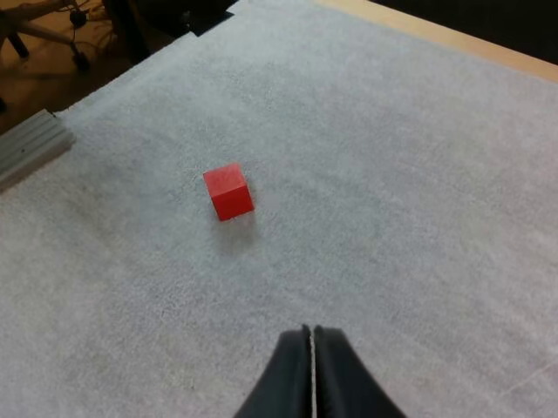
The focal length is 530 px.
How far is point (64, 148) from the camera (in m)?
0.69
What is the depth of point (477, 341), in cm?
43.8
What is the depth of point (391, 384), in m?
0.43
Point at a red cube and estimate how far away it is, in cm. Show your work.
Location: (225, 182)
Edges: (220, 168), (237, 215)
Span in pixels = √((237 - 220)² + (215 - 168)²) = 50 px
Actual span ≈ 5.3 cm
Distance from the camera = focal length × actual span / span in pixels = 530 × 5.3 / 50 = 56.2 cm
